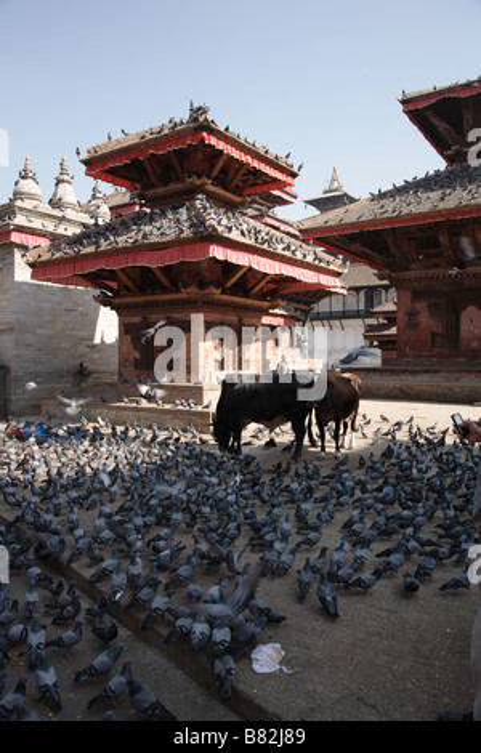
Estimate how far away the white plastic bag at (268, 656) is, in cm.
310.5
